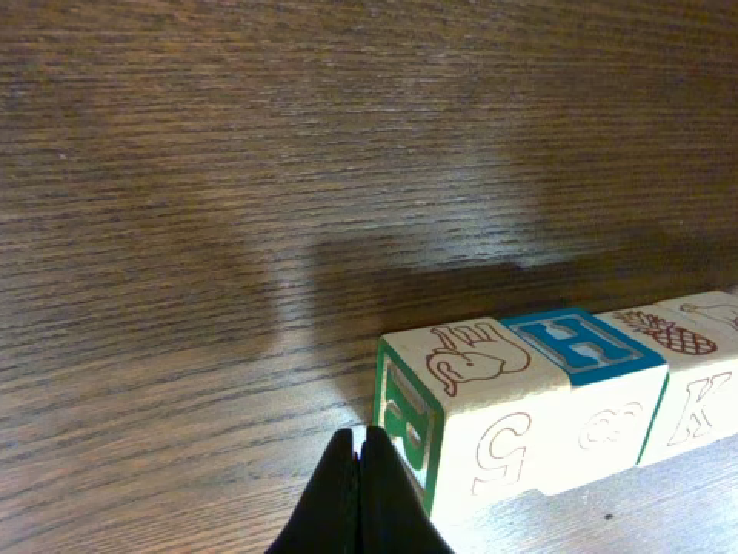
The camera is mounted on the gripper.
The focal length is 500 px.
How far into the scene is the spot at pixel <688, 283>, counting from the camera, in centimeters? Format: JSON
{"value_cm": 15.6}
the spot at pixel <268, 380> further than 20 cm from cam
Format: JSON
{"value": false}
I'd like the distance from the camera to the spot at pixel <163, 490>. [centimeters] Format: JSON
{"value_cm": 10.9}
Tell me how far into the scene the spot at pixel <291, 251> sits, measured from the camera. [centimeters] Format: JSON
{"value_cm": 10.0}
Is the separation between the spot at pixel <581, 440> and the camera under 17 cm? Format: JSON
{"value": true}
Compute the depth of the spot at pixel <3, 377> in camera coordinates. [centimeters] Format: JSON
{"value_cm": 8.7}
